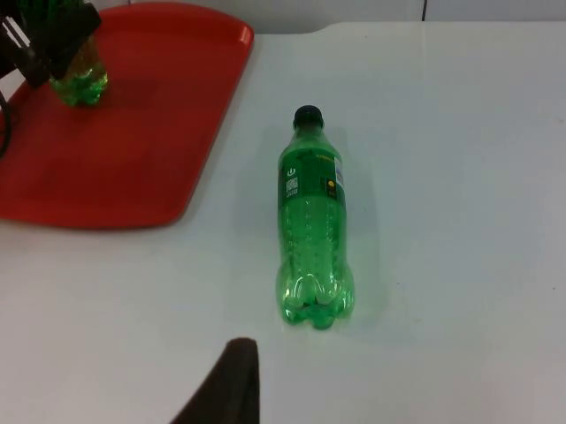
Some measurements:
Operator: farther from camera: point (293, 363) than point (171, 135)? (Y/N)
Robot: N
Operator: farther from camera: point (464, 154) than point (442, 397)? (Y/N)
Robot: Y
Operator: Report the depth value at point (561, 143). Roughly is fine.
Robot: 55 cm
Operator: Give the depth of point (86, 207) relative to the camera. Roughly is fine.
Robot: 54 cm
Operator: Length of the straight line joining point (86, 207) and point (46, 271)? Roughly is fine.
Robot: 8 cm
Operator: how far between point (293, 363) and point (464, 154)
Roughly is fine.
Robot: 29 cm
Operator: From this vantage point, how far off is point (46, 271)? Roughly is fine.
Robot: 49 cm
